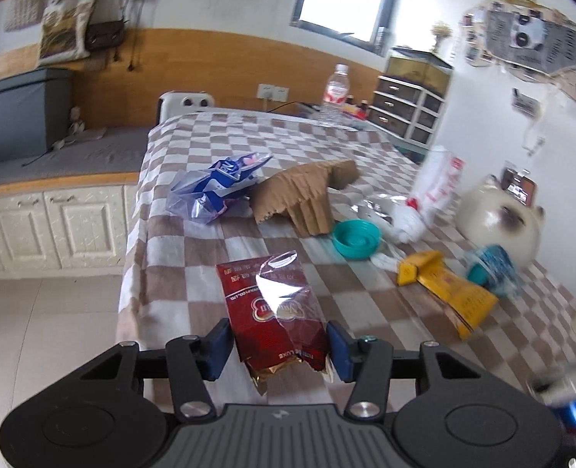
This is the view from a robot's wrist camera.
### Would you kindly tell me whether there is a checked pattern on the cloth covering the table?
Yes, the cloth has a checked pattern.

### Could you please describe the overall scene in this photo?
A black gripper is in front of a table covered with a checked cloth, with a shiny dark red packet at its tips. Various wrappers, crumpled packaging and other small items are scattered across the table. Behind it are white cabinets, a grey countertop and a wooden panel along the wall.

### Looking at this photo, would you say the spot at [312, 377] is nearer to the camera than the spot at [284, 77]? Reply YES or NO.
YES.

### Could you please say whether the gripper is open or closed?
The gripper is open, with its two fingers apart on either side of the red packet.

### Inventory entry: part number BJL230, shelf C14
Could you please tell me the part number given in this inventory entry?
BJL230

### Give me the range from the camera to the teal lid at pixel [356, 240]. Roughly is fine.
292 mm.

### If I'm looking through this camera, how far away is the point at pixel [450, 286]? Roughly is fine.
230 mm.

